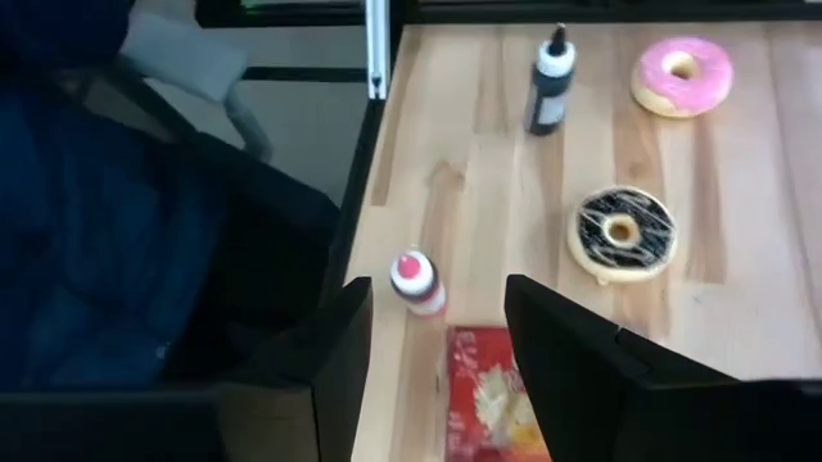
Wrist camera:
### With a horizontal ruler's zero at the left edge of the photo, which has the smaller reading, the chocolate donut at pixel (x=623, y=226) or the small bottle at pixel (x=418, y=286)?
the small bottle

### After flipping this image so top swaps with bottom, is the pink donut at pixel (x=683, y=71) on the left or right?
right

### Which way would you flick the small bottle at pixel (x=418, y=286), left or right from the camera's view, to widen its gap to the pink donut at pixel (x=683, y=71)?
left

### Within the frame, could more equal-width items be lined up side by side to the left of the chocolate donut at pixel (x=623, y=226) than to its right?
yes

